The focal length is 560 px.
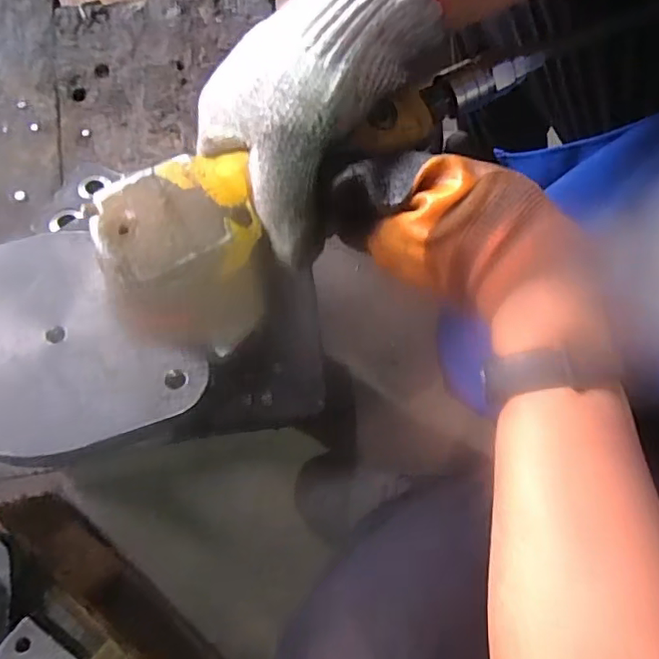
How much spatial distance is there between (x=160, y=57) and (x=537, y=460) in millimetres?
426

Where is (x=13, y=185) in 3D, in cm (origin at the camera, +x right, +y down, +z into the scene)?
(-23.0, -10.9, 45.2)

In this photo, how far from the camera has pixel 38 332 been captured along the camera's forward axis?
34.1 cm

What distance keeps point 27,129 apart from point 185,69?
0.414ft

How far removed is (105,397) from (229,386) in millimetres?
90

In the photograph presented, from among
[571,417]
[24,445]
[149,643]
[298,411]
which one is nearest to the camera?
[571,417]

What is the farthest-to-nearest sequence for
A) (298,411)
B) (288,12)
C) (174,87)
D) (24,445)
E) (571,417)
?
(174,87), (298,411), (24,445), (288,12), (571,417)

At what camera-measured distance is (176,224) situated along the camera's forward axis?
0.249 meters

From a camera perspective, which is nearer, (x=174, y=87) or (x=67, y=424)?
(x=67, y=424)

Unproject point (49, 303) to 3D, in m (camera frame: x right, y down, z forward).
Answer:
(-0.157, -0.016, 0.350)

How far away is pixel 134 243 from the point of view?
0.815 ft

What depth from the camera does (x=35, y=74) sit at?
465mm

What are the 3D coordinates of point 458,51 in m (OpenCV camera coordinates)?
(0.068, -0.144, 0.277)

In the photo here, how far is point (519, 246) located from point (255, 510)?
600 mm

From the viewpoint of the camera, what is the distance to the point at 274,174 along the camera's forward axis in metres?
0.239

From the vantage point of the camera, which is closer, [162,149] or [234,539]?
[162,149]

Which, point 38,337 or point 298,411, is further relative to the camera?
point 298,411

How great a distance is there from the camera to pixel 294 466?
751mm

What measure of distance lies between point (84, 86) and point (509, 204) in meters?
0.384

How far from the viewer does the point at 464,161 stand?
227 mm

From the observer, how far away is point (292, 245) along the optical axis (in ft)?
0.834

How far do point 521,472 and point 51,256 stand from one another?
301 millimetres

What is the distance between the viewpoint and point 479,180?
0.223m
